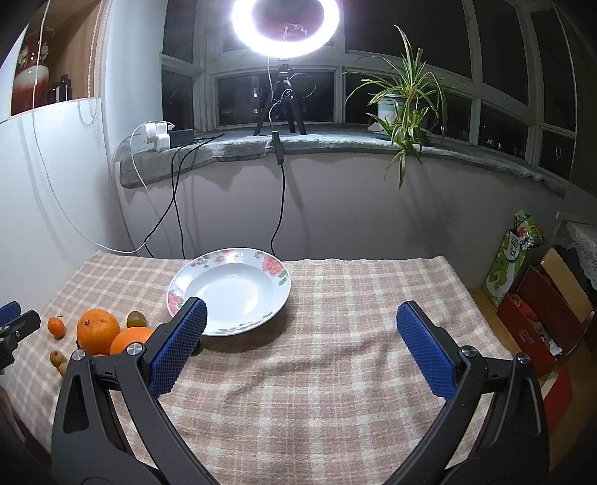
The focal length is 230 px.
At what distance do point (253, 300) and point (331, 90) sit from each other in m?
1.120

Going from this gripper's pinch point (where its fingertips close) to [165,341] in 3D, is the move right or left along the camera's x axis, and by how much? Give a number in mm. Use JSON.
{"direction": "left", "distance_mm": 52}

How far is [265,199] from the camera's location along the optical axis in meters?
0.508

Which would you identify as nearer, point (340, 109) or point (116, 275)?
point (116, 275)

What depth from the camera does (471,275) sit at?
0.602 metres

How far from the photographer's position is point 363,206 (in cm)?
50.8

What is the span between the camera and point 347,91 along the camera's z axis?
3.275ft

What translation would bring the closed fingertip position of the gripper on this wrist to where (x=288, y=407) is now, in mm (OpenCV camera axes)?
(-13, 134, 51)

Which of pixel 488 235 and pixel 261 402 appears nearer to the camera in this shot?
pixel 261 402

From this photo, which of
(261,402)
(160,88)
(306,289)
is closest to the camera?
(261,402)

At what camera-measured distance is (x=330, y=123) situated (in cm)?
107.1

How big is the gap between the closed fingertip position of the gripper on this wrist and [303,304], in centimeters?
19.3

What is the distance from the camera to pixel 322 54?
88.6 cm

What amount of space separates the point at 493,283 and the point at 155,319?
0.918m

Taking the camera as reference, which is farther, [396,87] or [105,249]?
[105,249]

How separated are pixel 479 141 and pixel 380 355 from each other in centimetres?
149.0

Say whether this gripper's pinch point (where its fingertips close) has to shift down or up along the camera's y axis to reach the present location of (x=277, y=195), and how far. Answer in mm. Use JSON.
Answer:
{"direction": "up", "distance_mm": 124}

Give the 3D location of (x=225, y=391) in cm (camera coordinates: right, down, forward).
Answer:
(-7.8, 16.4, 19.2)

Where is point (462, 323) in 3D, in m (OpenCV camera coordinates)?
(0.233, 0.127, 0.253)

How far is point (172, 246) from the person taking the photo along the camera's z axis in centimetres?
57.8

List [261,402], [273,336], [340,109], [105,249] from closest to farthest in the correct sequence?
1. [261,402]
2. [273,336]
3. [105,249]
4. [340,109]

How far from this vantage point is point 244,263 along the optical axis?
361 millimetres

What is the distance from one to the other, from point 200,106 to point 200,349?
3.900 ft

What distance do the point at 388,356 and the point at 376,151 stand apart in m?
0.387

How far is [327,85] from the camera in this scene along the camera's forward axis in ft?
3.285

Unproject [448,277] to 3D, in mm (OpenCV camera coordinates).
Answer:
(259, 74, 337)

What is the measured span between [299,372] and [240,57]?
1299 mm
